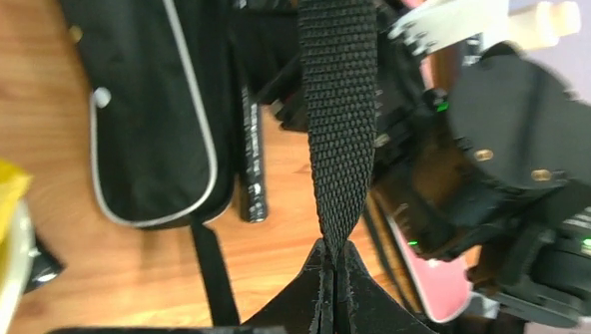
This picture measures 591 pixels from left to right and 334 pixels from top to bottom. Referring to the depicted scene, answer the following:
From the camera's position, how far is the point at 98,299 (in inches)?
12.53

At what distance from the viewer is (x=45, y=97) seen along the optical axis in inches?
12.25

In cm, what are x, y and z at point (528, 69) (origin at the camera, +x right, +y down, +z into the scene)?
(8.7, -3.7, 15.6)

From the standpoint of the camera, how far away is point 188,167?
0.326 m

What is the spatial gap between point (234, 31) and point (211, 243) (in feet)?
0.527

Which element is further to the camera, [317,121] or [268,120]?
[268,120]

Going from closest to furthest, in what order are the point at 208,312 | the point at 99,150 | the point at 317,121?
the point at 317,121 → the point at 99,150 → the point at 208,312

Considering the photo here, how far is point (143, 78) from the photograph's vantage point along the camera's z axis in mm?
323

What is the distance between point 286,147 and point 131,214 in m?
0.175

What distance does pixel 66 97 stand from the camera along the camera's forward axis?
32.0 centimetres

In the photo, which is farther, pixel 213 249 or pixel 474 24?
pixel 213 249

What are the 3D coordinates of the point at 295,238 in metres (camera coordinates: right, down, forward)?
(0.001, 0.074, 0.443)

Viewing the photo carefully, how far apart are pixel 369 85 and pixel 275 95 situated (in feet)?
0.518

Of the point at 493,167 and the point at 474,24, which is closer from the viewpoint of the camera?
the point at 493,167

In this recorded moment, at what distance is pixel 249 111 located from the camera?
0.375m

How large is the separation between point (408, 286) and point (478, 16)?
16.27 inches

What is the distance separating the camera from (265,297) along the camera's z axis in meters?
0.412

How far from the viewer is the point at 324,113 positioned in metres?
0.104

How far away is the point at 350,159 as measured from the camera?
0.105 m

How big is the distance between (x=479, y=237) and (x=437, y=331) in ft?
1.388

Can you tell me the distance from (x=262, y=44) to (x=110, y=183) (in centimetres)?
14.6

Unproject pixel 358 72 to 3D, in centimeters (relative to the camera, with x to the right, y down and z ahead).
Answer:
(1.5, -2.2, 10.1)

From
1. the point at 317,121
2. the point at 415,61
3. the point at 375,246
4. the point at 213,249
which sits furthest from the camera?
the point at 375,246
